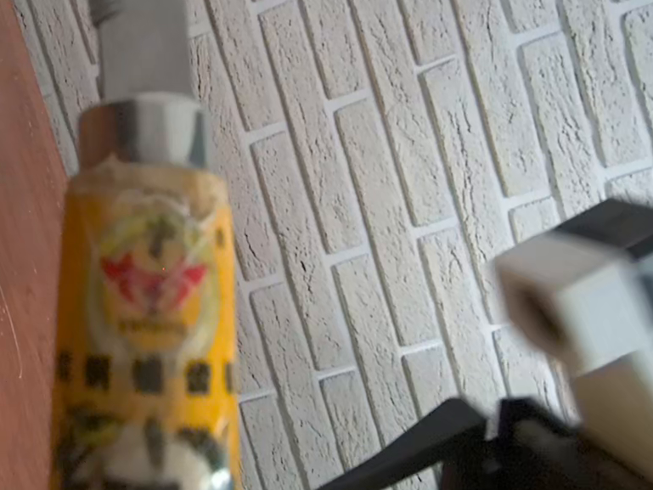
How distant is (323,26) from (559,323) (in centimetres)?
46.7

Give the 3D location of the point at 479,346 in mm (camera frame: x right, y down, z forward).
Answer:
(145, 97, 689)

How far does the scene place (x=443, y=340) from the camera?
2.236 ft

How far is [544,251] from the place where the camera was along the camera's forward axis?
0.697 ft

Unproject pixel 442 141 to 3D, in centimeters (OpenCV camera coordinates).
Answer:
(10.9, -10.0, 64.4)

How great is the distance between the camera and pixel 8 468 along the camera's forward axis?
278 millimetres

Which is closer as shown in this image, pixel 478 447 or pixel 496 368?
pixel 478 447

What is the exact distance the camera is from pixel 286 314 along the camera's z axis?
2.123ft

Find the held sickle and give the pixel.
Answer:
(148, 377)

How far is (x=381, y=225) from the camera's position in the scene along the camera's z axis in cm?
64.8

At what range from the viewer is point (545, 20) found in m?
0.64

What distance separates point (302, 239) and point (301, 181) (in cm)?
5.9

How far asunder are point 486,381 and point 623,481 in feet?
1.53

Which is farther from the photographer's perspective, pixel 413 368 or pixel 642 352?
pixel 413 368

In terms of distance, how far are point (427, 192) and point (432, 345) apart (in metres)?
0.15

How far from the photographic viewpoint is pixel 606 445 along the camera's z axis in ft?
0.80

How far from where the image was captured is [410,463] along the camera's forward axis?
0.24m

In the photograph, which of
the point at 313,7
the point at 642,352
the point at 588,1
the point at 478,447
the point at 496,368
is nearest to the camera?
the point at 642,352
